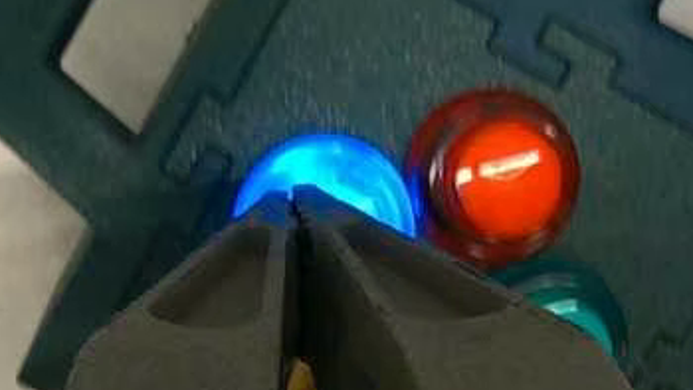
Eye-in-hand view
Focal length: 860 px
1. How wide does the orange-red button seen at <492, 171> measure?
That'd be about 30 mm.
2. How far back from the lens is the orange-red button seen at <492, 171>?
Depth: 151 mm.
